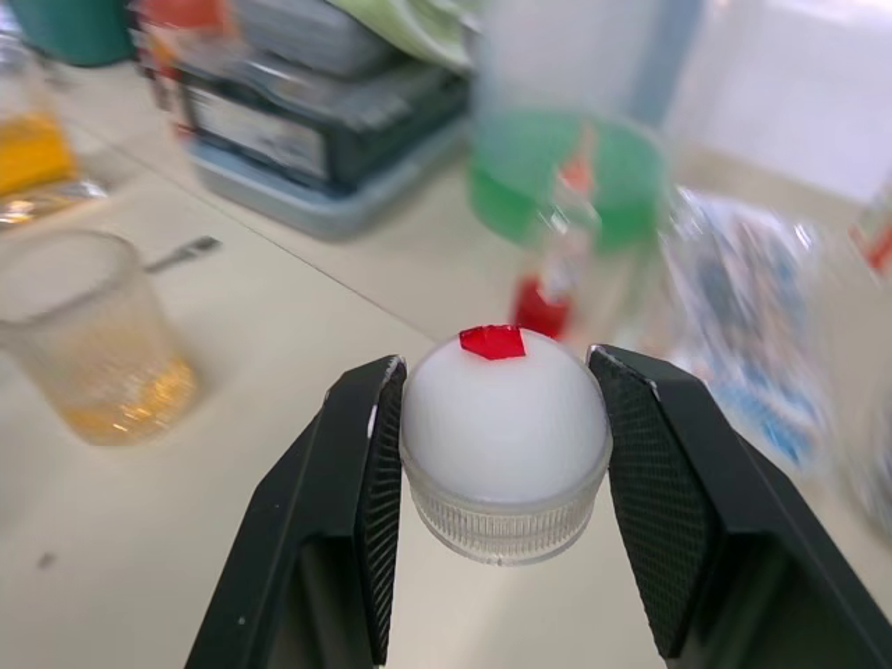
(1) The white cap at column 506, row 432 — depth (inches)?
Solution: Roughly 3.4 inches.
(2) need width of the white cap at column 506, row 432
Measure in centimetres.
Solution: Approximately 3.4 centimetres.
